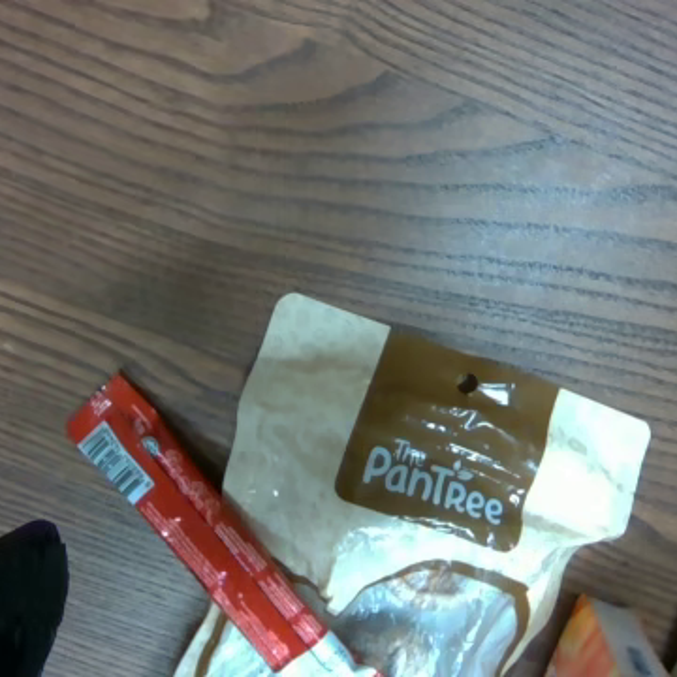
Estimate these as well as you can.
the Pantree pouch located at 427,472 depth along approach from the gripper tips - 10.6cm
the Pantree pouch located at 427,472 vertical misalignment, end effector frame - Down by 6.7cm
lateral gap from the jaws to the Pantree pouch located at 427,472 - Right by 1.8cm
